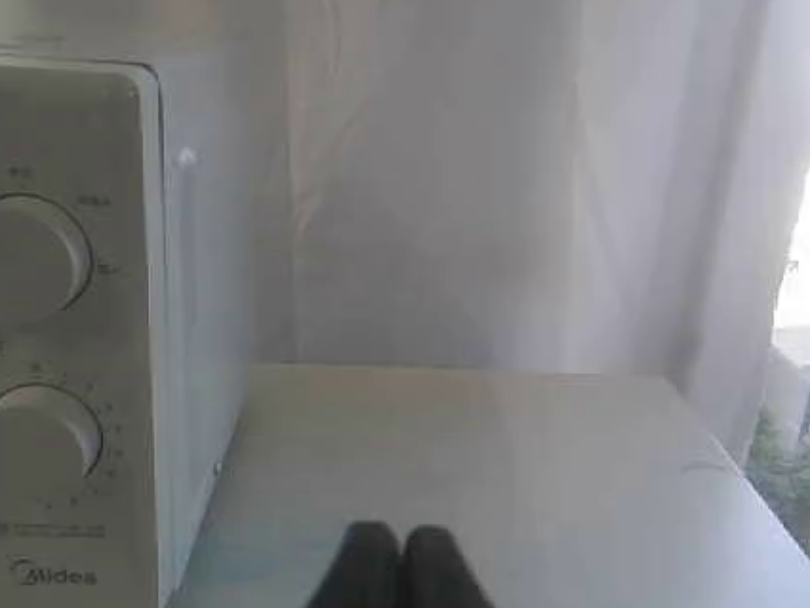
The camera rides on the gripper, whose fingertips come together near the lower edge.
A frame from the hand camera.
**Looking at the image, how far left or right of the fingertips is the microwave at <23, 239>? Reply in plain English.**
Estimate: 12.9cm to the left.

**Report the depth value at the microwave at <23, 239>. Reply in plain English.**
Around 33.3cm.

